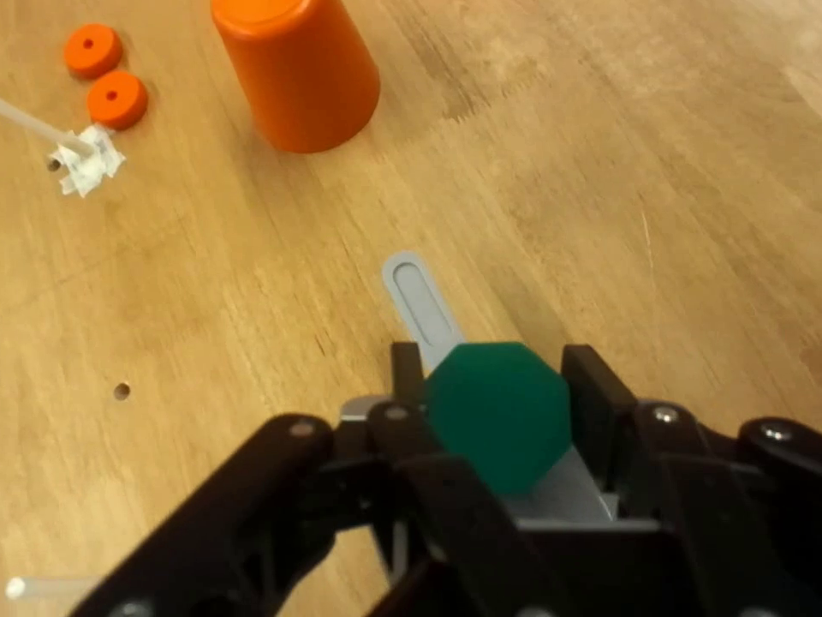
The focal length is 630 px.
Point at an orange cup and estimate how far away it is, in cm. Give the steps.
Pixel: (300, 56)
Edges: (242, 86), (361, 37)
Size in the image = √((361 − 242)² + (86 − 37)²) = 129 px
True size ≈ 6.6 cm
Depth = focal length × true size ÷ size in the image = 630 × 6.6 ÷ 129 = 32.2 cm
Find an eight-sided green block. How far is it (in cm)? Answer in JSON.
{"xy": [497, 392], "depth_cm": 15.8}
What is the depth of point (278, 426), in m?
0.118
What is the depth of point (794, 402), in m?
0.271
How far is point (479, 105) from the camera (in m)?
0.344
